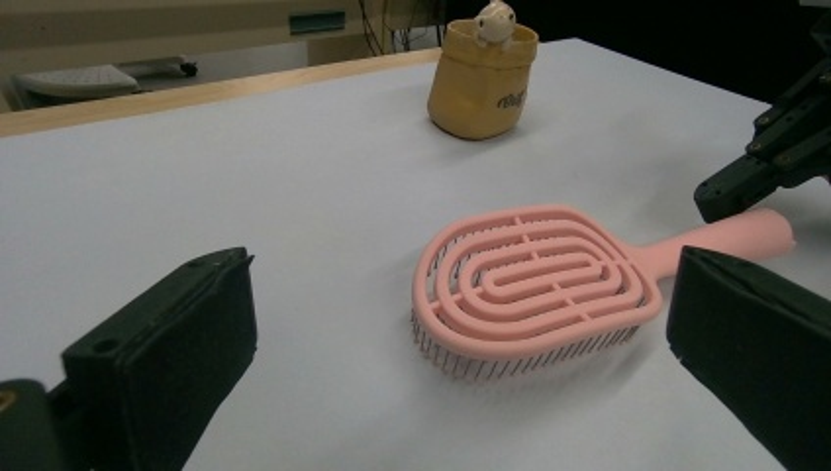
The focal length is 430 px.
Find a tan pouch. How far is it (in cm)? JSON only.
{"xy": [481, 81], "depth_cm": 32.4}
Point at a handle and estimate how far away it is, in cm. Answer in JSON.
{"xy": [751, 236], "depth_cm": 23.7}
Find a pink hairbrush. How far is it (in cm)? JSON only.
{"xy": [537, 293], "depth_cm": 18.6}
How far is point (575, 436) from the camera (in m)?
0.17
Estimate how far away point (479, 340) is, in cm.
16.5
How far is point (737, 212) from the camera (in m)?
0.26
